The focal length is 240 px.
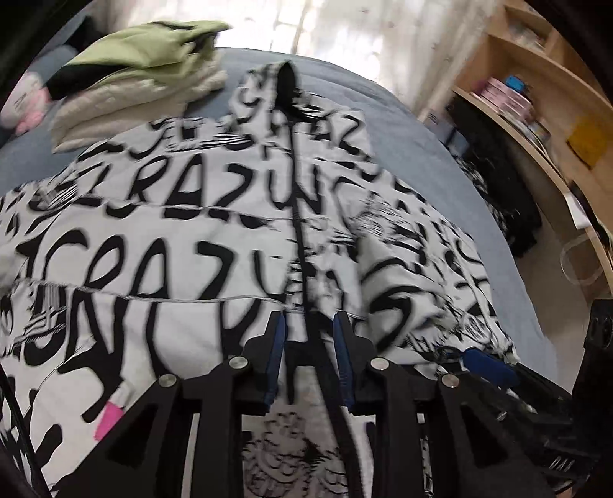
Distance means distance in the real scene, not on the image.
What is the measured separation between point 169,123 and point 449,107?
3.978 ft

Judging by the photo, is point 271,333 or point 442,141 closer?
point 271,333

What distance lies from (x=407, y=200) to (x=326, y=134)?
0.175 metres

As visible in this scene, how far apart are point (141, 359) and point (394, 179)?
16.45 inches

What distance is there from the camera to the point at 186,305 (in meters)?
0.162

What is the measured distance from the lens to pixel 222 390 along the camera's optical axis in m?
0.063

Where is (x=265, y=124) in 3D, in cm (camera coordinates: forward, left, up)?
(31.8, 6.0, 20.9)

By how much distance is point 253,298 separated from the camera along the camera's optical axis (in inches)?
6.82

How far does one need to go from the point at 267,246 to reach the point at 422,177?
383mm

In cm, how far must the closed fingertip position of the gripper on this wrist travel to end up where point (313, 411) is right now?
6.4

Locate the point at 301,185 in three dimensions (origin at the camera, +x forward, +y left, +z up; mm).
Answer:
(287, 4, 94)

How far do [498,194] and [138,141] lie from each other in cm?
111.0

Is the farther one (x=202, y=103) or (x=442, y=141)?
(x=442, y=141)

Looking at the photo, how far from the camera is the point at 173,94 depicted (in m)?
0.246

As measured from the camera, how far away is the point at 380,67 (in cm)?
90.0

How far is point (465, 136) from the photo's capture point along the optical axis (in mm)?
784

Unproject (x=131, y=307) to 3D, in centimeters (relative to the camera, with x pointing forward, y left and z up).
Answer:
(14.4, 13.3, -3.6)

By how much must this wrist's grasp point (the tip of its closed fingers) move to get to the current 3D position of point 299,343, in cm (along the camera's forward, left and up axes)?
(3.9, 0.4, -2.8)

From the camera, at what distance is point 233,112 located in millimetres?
301

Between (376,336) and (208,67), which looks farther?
(208,67)

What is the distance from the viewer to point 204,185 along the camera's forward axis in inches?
9.43

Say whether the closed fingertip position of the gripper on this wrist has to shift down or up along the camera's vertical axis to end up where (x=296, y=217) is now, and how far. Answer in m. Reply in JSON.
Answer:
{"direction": "up", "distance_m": 0.082}

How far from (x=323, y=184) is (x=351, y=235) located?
0.084 meters

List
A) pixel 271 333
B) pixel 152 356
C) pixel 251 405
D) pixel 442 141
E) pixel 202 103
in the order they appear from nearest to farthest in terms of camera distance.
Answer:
pixel 251 405
pixel 271 333
pixel 152 356
pixel 202 103
pixel 442 141

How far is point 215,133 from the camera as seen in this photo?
0.924 ft

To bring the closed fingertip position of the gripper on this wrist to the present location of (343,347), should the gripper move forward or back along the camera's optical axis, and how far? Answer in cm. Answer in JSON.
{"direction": "back", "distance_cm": 3.6}

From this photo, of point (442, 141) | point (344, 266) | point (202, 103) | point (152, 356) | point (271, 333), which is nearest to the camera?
point (271, 333)
